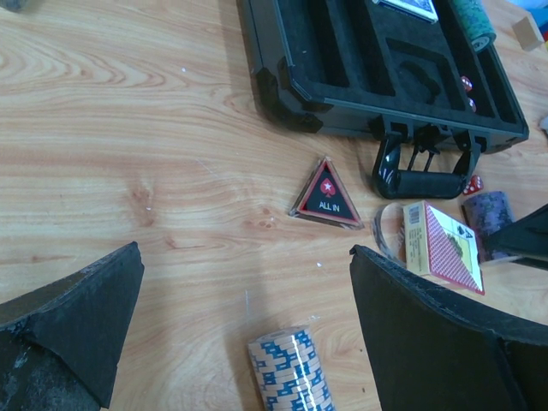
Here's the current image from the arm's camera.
* **camera-to-point at 427,285 distance (centimetres):** 10.6
* **range to the point at 103,202 (centimetres):** 21.9
* **the point at 313,34 depth (centimetres):** 32.2
* **camera depth of the point at 470,275 (centimetres):** 34.1
* **extra depth of the point at 513,185 over the point at 79,26 (centimetres):** 24.0
* **the point at 233,99 observed depth (centimetres):** 29.9
* **true distance the point at 103,202 to the point at 470,275 (centimetres):** 31.2
